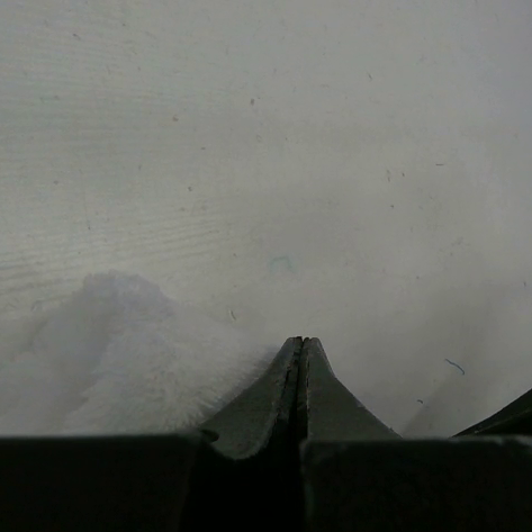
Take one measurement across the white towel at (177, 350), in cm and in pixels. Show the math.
True size ≈ 9.3 cm
Opposite edges: (16, 356), (270, 348)
Size in pixels = √((270 − 16)² + (356 − 348)²) = 254 px
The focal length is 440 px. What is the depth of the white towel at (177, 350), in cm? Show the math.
Distance = focal length × true size ÷ size in pixels = 440 × 9.3 ÷ 254 = 16.1 cm
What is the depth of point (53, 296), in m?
0.146
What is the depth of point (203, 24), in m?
0.203
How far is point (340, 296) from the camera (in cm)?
23.5
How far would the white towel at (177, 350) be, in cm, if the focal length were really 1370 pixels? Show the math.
Distance = focal length × true size ÷ size in pixels = 1370 × 9.3 ÷ 254 = 50.2 cm
